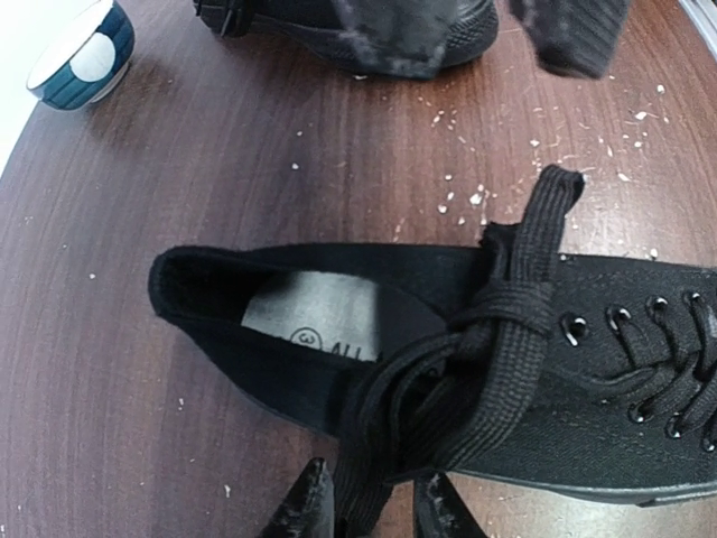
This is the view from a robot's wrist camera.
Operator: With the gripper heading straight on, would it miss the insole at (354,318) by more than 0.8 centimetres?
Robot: yes
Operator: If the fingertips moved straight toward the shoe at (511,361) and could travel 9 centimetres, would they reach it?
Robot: yes
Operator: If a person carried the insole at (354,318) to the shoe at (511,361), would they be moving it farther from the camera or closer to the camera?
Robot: closer
